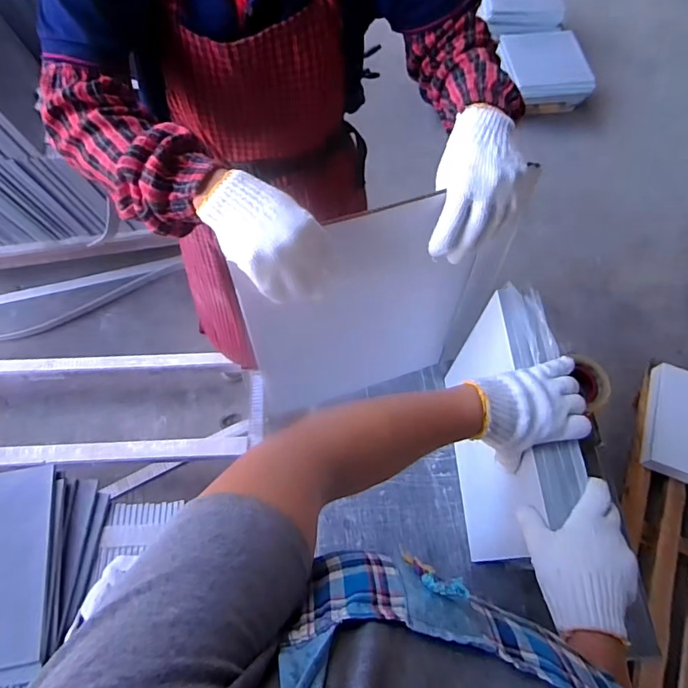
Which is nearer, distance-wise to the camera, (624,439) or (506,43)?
(624,439)

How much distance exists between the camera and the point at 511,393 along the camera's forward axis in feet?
1.645

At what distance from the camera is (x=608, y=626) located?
1.361 ft

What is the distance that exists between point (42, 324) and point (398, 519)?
1429 mm

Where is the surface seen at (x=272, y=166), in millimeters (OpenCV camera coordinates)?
(-109, -271, 732)

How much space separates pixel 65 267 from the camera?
1620 millimetres

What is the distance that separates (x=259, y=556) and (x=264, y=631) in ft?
0.111

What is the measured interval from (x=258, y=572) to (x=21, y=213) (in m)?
1.515

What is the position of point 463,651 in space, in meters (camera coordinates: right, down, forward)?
(0.065, 0.168, 0.262)

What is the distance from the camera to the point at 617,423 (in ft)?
5.001

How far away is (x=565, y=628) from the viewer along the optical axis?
419mm

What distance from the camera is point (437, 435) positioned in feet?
1.469

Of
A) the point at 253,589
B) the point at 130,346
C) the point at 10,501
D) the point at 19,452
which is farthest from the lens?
the point at 130,346

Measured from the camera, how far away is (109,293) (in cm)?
165.6

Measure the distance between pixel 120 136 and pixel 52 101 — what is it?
0.086 meters

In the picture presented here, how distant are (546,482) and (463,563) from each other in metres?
0.317

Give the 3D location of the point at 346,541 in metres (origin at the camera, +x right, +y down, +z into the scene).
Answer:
(0.004, 0.312, 0.759)

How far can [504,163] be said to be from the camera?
19.54 inches

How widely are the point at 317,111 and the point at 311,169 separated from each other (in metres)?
0.110

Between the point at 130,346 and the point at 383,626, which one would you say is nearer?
the point at 383,626

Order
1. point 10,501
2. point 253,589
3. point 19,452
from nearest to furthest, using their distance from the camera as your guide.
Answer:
point 253,589 → point 10,501 → point 19,452

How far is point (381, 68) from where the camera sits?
87.4 cm

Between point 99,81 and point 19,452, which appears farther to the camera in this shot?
point 19,452
